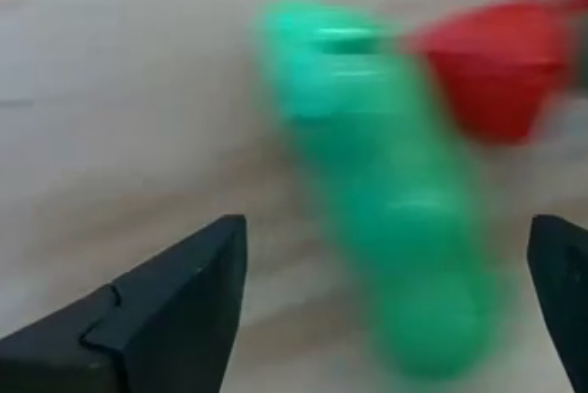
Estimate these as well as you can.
Input: Can the hand, opened 1 cm, get around the red toy strawberry at pixel (x=495, y=51)?
Output: No.
